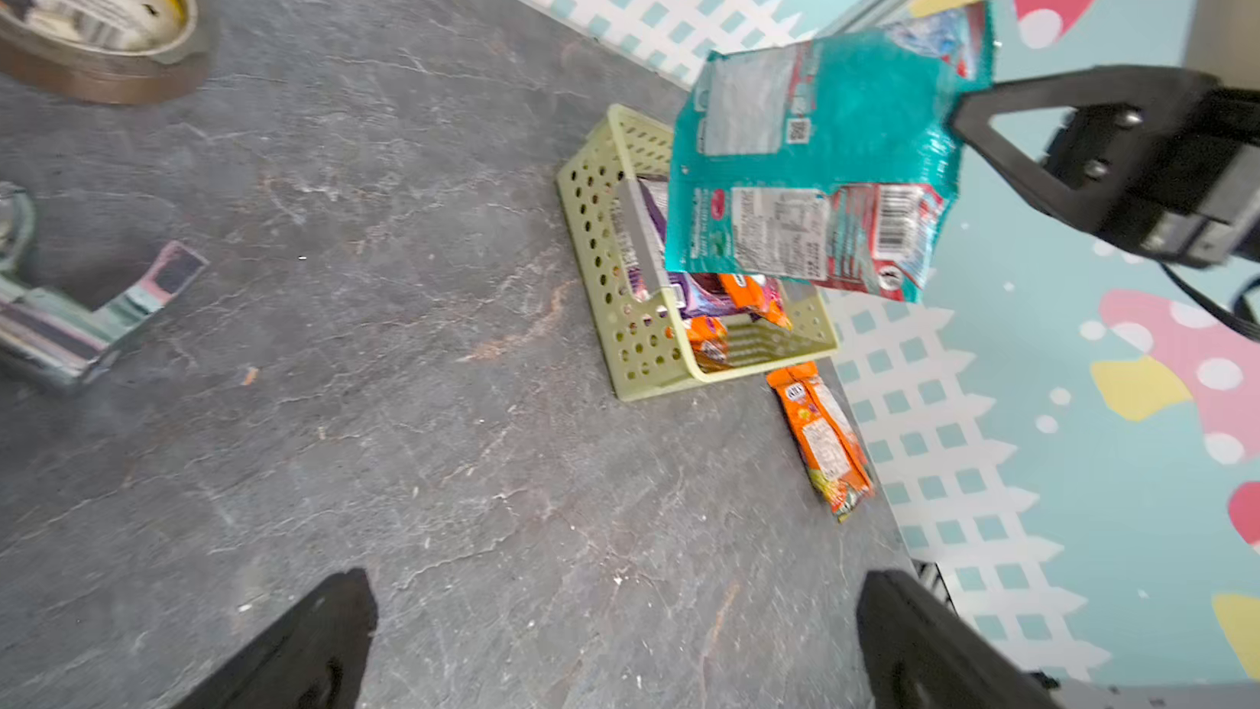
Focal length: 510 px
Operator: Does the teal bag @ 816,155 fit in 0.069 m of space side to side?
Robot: No.
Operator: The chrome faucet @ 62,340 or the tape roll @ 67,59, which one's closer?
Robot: Should be the chrome faucet.
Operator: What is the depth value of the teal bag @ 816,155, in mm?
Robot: Roughly 276 mm.
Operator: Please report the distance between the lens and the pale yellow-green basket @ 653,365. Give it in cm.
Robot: Maybe 36.8 cm.
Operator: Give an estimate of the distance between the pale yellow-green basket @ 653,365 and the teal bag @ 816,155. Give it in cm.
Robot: The distance is about 16.7 cm.
